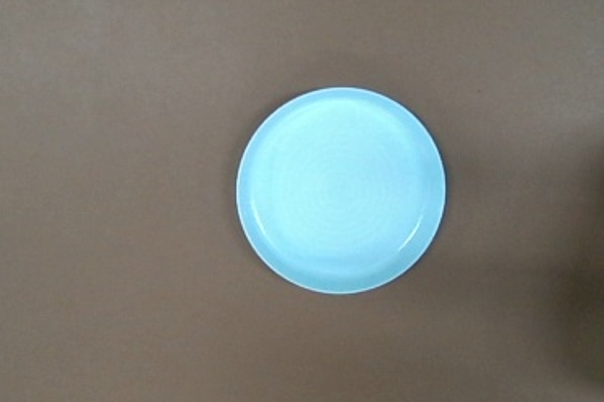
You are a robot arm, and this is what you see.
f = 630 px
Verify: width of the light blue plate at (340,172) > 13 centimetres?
yes
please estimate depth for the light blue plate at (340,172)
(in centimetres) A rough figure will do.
57 centimetres
